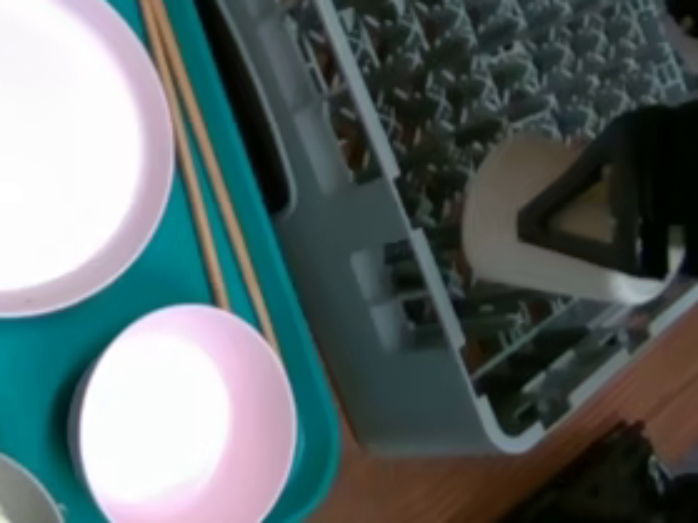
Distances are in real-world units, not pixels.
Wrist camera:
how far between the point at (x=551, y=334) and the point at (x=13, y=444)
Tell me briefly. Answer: approx 14.8 inches
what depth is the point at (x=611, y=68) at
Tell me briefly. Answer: Somewhere near 28.0 inches.
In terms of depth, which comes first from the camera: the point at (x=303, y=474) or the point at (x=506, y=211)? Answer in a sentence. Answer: The point at (x=506, y=211) is closer.
